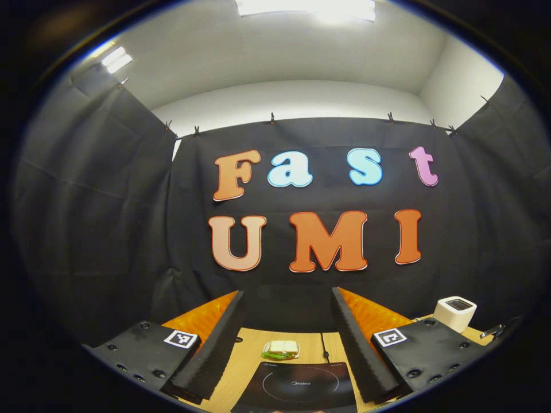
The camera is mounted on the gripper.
Prompt: Can you tell how far the point at (392, 267) is from the camera? [metres] Tell me briefly.
Response: Looks like 0.666 metres.

Prompt: checking depth order, the point at (364, 326) or the point at (132, 218) nearer the camera? Tell me briefly.
Response: It looks like the point at (364, 326) is nearer.

Prompt: How far does the point at (357, 209) lie from the point of view of this shot? [metres] Tell me briefly.
Response: Its depth is about 0.753 metres.

Prompt: How far is it from the point at (357, 209) over to the point at (392, 267)? [metres] Tell me briefly.
Response: approx 0.355 metres

Prompt: How far apart, point to point, are the point at (132, 218) and the point at (364, 326)? [metres] Tell me briefly.
Response: Somewhere around 1.011 metres.

